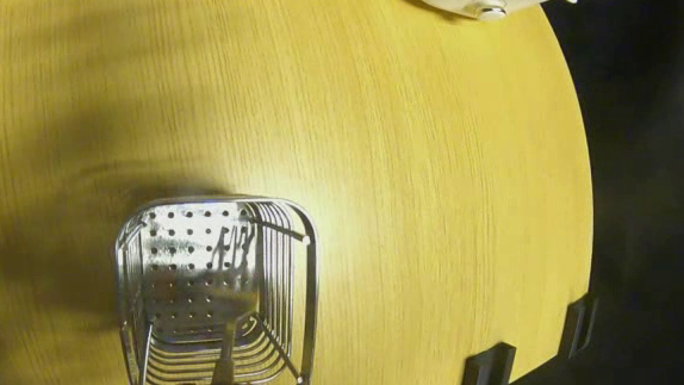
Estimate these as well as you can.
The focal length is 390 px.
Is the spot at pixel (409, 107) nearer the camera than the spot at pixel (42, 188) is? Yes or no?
No

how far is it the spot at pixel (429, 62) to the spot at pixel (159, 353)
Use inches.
12.3

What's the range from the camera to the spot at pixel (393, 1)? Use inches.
11.3

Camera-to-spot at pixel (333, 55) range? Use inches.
10.3

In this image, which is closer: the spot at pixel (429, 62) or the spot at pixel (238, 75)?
spot at pixel (238, 75)

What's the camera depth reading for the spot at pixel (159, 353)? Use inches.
7.9

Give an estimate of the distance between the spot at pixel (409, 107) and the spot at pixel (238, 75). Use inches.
5.0

